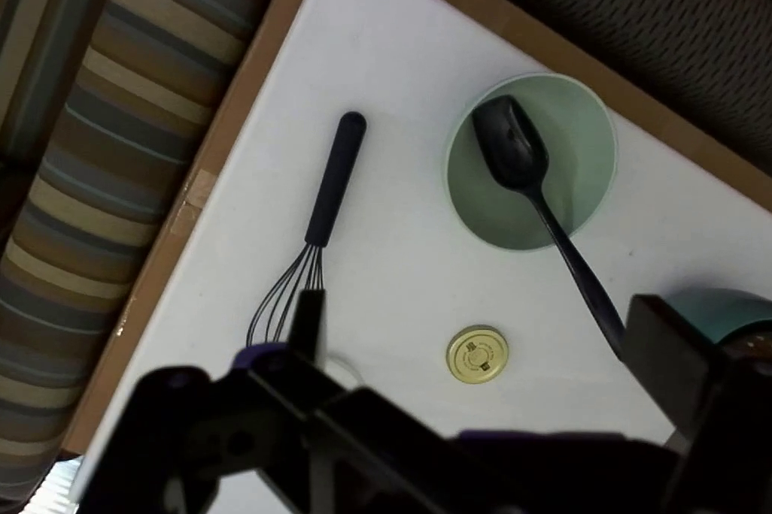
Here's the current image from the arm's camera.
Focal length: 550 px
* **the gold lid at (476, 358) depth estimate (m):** 0.577
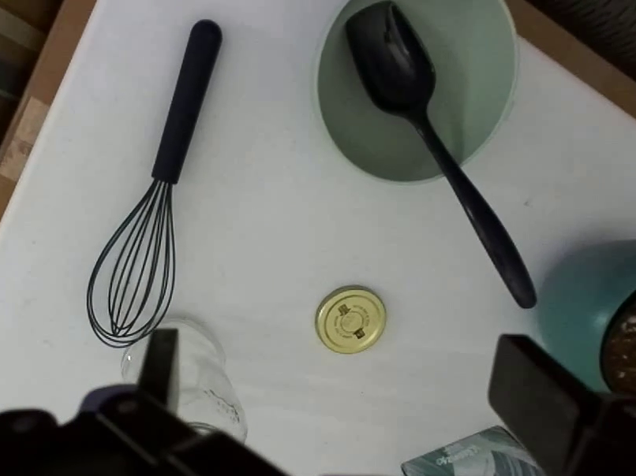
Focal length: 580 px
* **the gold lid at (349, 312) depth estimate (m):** 0.527
